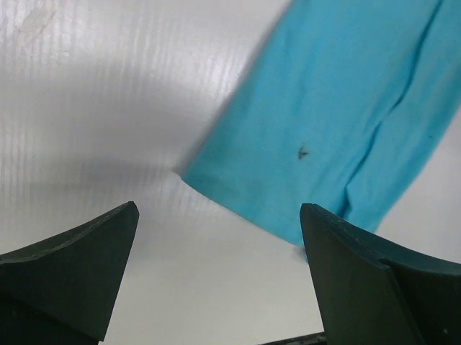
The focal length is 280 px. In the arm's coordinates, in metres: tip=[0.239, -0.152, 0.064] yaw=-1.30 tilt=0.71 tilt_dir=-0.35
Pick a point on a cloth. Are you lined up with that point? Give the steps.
Cloth: at (341, 111)
Where the gripper would land if it went straight down: (191, 184)
Error right in the image ~ 0.123 m
Error up in the image ~ 0.044 m
Image right, in the arm's axes = (cos(yaw), sin(yaw)) = (cos(-1.30), sin(-1.30)) = (0.267, -0.964)
Image up, in the arm's axes = (-sin(yaw), cos(yaw)) = (0.964, 0.267)
Move = error right * image right + error up * image up = 0.123 * (0.267, -0.964) + 0.044 * (0.964, 0.267) = (0.075, -0.107) m
New position = tip + move = (0.239, -0.152) + (0.075, -0.107) = (0.314, -0.259) m
Length of the move = sqrt(0.075**2 + (-0.107)**2) = 0.131 m
Lined up (within 0.02 m)? 0.131 >= 0.02, so no
